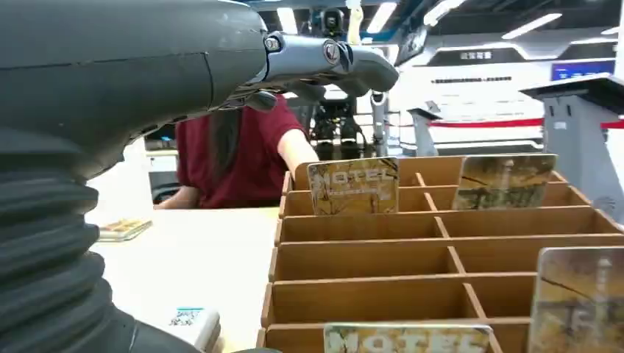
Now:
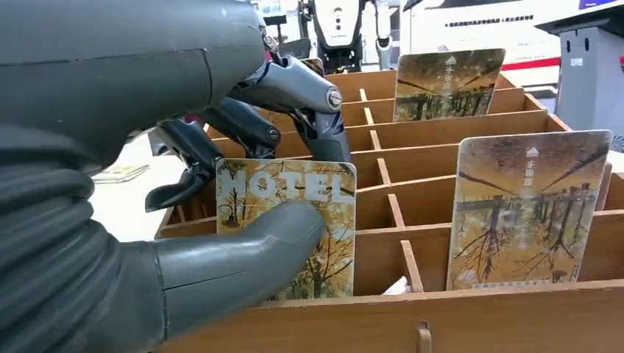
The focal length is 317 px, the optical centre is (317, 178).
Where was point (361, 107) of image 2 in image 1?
[421, 192]
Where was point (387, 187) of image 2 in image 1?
[462, 276]
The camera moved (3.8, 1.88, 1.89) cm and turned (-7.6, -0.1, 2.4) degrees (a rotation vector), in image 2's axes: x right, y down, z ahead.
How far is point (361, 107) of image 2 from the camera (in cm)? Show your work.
Same point in image 1: (421, 192)
Lens distortion: small
Without the rotation = (421, 192) rotated by (7.6, 0.1, -2.4) degrees = (422, 145)
Shift in x = 422 - 361 = 61 px
Pixels from centre = 422 - 317 = 105 px
Depth = (focal length * move right - pixels from centre * move ahead) / shift = (317 * 3.8 - 105 * 1.89) / 61 = (1204.6 - 198.45) / 61 = 1006.15 / 61 = 16.5 cm
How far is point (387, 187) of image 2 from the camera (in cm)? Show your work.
Same point in image 1: (462, 276)
Lens distortion: small
Without the rotation = (462, 276) rotated by (7.6, 0.1, -2.4) degrees = (461, 226)
Shift in x = 461 - 387 = 74 px
Pixels from centre = 461 - 317 = 144 px
Depth = (focal length * move right - pixels from centre * move ahead) / shift = (317 * 3.8 - 144 * 1.89) / 74 = (1204.6 - 272.16) / 74 = 932.44 / 74 = 12.6 cm
